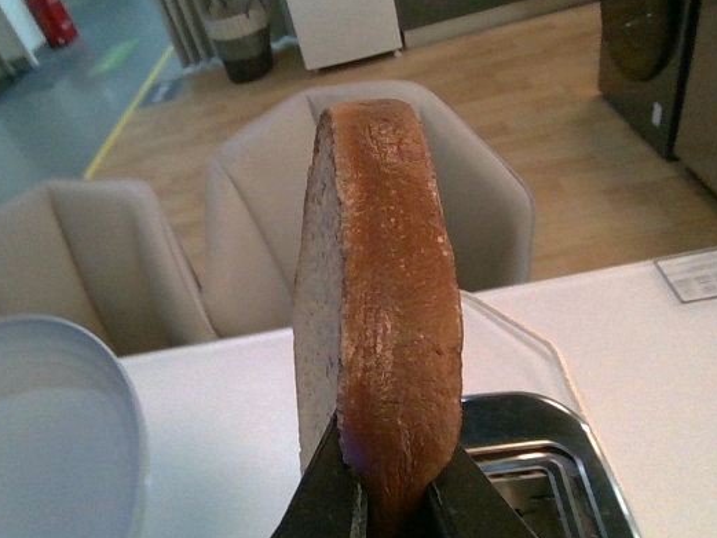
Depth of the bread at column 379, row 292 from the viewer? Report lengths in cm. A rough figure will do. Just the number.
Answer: 8
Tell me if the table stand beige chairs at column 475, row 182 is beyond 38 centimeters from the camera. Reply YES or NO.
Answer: YES
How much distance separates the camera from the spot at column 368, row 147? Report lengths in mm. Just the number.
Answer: 94
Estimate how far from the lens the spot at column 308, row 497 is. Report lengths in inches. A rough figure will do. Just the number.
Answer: 3
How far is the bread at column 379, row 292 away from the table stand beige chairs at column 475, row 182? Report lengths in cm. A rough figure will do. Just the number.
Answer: 74
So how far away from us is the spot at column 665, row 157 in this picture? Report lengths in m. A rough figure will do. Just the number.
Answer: 2.03
